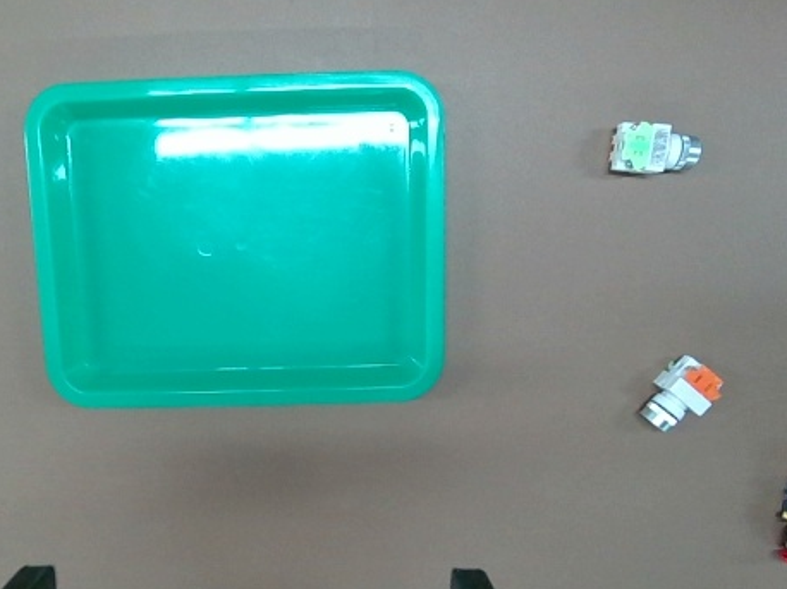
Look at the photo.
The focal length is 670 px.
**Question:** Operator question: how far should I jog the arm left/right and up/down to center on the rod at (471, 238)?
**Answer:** Rod not found.

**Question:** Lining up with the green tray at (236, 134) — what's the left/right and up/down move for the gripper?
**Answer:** Left 1.6in, up 7.5in.

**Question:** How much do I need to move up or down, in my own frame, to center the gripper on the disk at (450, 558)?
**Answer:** Not in view.

